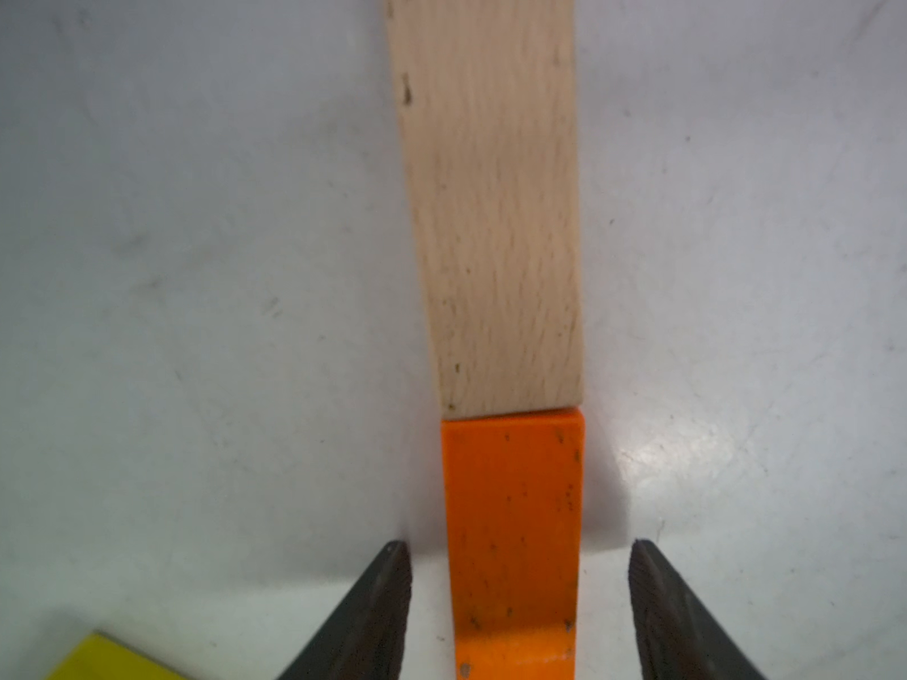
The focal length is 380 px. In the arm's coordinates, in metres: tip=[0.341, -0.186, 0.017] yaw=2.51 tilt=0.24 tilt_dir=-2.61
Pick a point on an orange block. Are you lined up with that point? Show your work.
Orange block: pixel (513, 529)
Going straight down, the gripper lands at: (510, 557)
Offset right in the image ≈ 0.000 m
Offset up in the image ≈ 0.017 m
Image right, in the arm's axes = (cos(yaw), sin(yaw)) = (cos(2.51), sin(2.51)) = (-0.807, 0.590)
Image up, in the arm's axes = (-sin(yaw), cos(yaw)) = (-0.590, -0.807)
Move = offset right × image right + offset up × image up = 0.000 × (-0.807, 0.590) + 0.017 × (-0.590, -0.807) = (-0.010, -0.014) m
New position = tip + move = (0.341, -0.186) + (-0.010, -0.014) = (0.331, -0.200) m
Distance to move = √((-0.010)² + (-0.014)²) = 0.017 m
Lined up (within 0.02 m)? 0.017 < 0.02, so yes
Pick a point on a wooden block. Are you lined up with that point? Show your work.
Wooden block: pixel (496, 207)
Going straight down, the gripper lands at: (510, 557)
Offset right in the image ≈ -0.002 m
Offset up in the image ≈ 0.076 m
Image right, in the arm's axes = (cos(yaw), sin(yaw)) = (cos(2.51), sin(2.51)) = (-0.807, 0.590)
Image up, in the arm's axes = (-sin(yaw), cos(yaw)) = (-0.590, -0.807)
Move = offset right × image right + offset up × image up = -0.002 × (-0.807, 0.590) + 0.076 × (-0.590, -0.807) = (-0.043, -0.063) m
New position = tip + move = (0.341, -0.186) + (-0.043, -0.063) = (0.298, -0.249) m
Distance to move = √((-0.043)² + (-0.063)²) = 0.076 m
Lined up (within 0.02 m)? 0.076 ≥ 0.02, so no
